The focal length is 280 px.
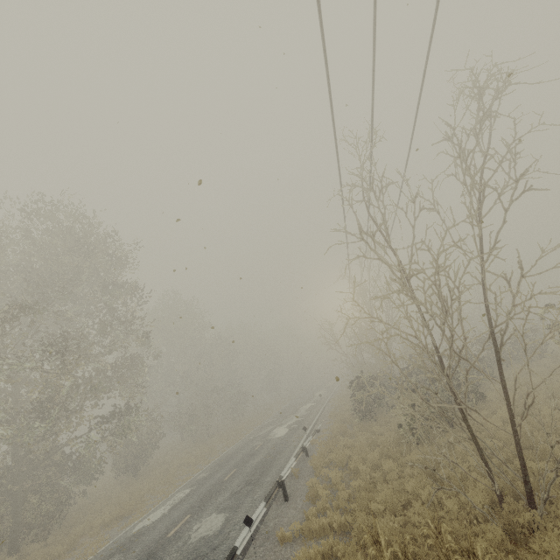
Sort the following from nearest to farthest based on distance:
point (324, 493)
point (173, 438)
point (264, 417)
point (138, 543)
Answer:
point (324, 493) → point (138, 543) → point (264, 417) → point (173, 438)

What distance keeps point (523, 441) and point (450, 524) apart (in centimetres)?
566

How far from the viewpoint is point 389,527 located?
766 cm

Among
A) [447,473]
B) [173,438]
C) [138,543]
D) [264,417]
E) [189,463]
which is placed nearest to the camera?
[447,473]

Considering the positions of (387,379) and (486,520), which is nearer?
(486,520)

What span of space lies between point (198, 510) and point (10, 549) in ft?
32.8

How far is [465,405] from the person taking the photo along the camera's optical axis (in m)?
7.29

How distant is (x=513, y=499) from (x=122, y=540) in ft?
48.3

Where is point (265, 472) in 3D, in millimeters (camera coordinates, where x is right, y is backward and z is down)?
(-767, -14867, 10244)

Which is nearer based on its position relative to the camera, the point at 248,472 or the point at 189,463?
the point at 248,472

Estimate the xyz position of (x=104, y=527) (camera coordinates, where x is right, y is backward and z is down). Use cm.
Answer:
(-914, -1459, 1288)

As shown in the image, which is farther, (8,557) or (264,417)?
(264,417)

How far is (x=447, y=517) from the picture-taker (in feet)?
23.8

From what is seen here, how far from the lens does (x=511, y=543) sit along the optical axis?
6.45 m

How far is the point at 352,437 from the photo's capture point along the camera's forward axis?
675 inches

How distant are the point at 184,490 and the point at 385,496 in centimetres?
1227

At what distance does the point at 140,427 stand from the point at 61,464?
26.0 feet

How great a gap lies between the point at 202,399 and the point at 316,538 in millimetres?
27853

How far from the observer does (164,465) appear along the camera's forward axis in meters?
25.2

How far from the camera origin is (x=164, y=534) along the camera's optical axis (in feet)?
36.6

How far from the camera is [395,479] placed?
10453 millimetres

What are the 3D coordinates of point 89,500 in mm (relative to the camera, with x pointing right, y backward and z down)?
(-14316, -21062, 16554)
